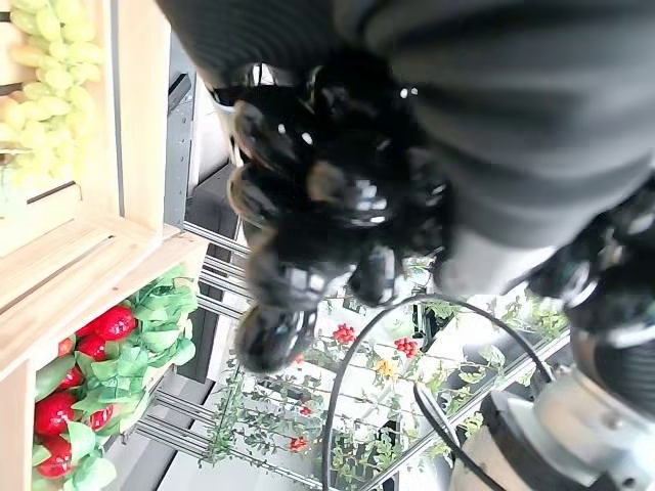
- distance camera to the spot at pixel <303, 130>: 8.6 cm.
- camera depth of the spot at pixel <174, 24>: 7.1 cm.
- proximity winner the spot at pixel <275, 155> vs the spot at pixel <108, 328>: The spot at pixel <275, 155>.
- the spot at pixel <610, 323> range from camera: 14.4 cm.
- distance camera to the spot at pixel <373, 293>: 10.0 cm.
